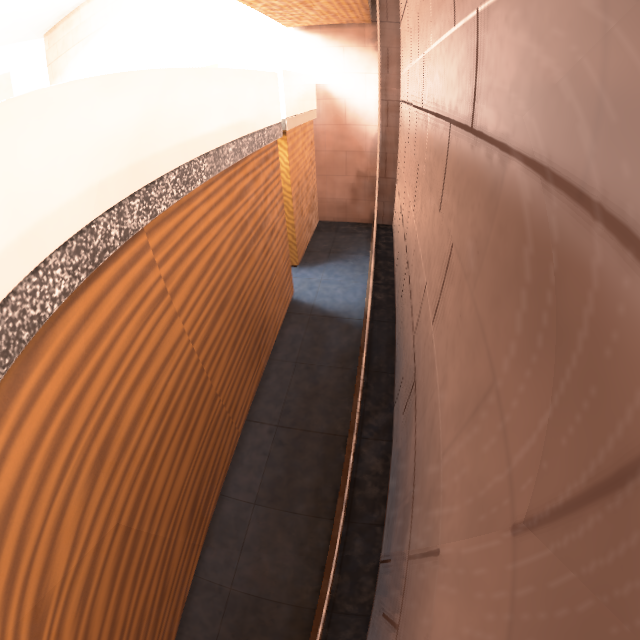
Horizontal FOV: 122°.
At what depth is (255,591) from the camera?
642mm

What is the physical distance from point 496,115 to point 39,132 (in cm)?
56.0

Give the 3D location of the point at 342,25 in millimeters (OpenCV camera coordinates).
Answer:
(149, -1951, 1304)

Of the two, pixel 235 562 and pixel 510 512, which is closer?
pixel 510 512

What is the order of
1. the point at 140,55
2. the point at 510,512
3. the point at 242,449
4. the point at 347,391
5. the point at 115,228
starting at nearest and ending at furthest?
1. the point at 510,512
2. the point at 115,228
3. the point at 242,449
4. the point at 347,391
5. the point at 140,55

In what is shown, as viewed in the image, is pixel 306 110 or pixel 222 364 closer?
pixel 222 364

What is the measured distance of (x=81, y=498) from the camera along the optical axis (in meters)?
0.33

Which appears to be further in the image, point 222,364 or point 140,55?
point 140,55

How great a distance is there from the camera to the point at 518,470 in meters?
0.18

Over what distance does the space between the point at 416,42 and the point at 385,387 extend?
1.40 meters

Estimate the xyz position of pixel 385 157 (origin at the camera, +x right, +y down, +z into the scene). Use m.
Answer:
(0.479, -1.189, 1.944)

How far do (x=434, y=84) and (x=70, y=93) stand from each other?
2.525ft

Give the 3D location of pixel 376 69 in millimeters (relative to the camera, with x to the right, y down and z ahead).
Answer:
(380, -1683, 1501)

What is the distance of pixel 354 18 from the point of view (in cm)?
116.2

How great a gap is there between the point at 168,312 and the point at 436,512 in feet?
2.08

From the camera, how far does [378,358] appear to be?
4.341 feet

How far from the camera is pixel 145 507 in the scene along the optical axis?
495 mm

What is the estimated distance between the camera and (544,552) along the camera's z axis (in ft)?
0.37

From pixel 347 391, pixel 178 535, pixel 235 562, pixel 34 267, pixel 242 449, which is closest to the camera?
pixel 34 267

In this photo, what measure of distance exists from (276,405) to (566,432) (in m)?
1.12

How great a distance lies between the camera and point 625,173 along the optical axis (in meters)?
0.09

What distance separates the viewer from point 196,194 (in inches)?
24.98

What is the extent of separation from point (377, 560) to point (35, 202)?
114.7cm
